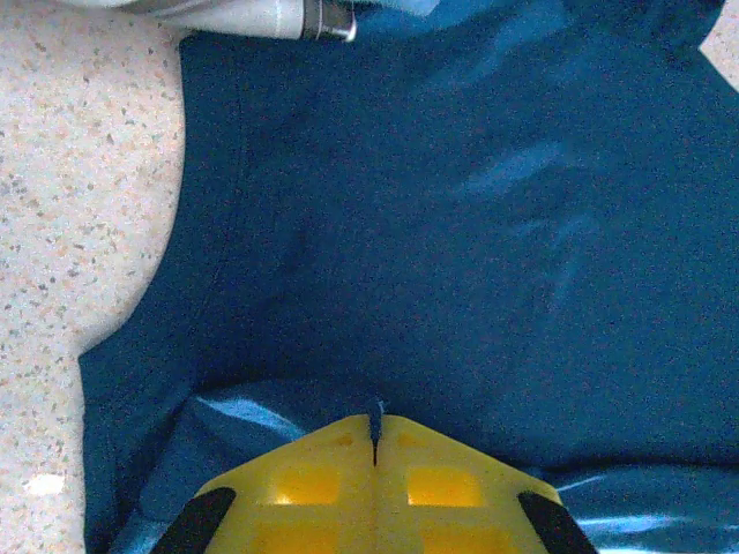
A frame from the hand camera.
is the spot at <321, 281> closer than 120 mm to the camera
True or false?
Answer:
False.
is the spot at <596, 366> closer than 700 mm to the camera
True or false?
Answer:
True.
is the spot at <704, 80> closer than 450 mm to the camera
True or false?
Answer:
True.
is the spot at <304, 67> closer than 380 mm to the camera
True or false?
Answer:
True.
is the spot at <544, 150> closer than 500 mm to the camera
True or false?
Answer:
True.
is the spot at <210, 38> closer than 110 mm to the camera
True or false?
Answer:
False.
